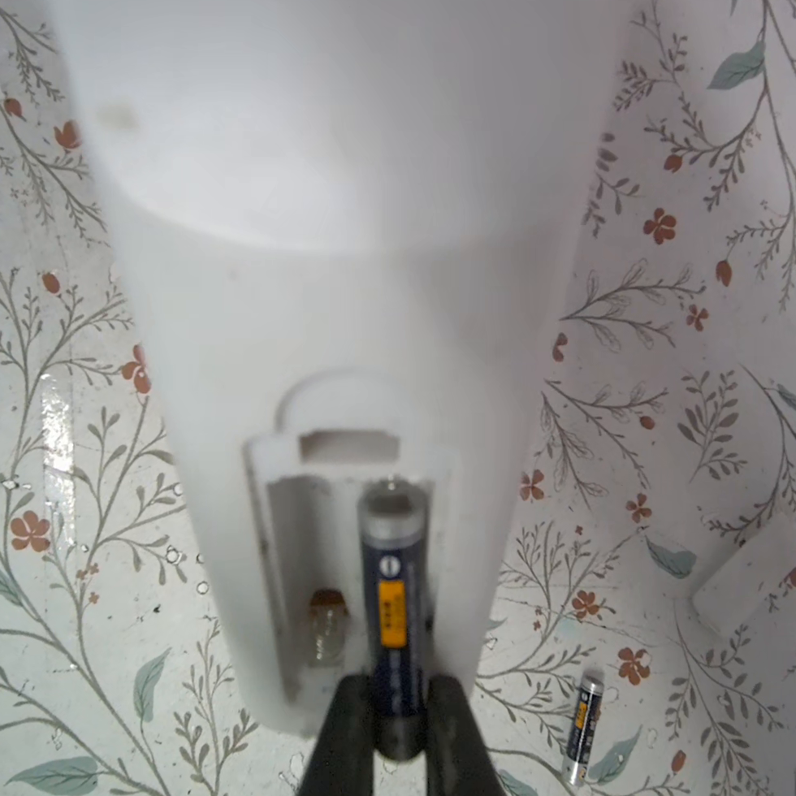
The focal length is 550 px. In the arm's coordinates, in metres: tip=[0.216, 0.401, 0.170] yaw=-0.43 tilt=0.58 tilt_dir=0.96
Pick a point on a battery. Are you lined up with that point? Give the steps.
Battery: at (588, 689)
Where the gripper would land: (395, 708)
Error right in the picture: about 0.105 m
Error up in the picture: about -0.059 m (measured parallel to the ground, though from here the point appears above the landing spot)
Picture right, in the arm's axes = (cos(yaw), sin(yaw)) = (cos(-0.43), sin(-0.43)) = (0.909, -0.417)
Picture up, in the arm's axes = (-sin(yaw), cos(yaw)) = (0.417, 0.909)
Move = error right * picture right + error up * picture up = 0.105 * (0.909, -0.417) + (-0.059) * (0.417, 0.909) = (0.071, -0.097) m
Target = tip + move = (0.216, 0.401) + (0.071, -0.097) = (0.287, 0.304) m
Distance to move = sqrt(0.071^2 + (-0.097)^2) = 0.120 m
Lined up (within 0.02 m)? 0.120 >= 0.02, so no
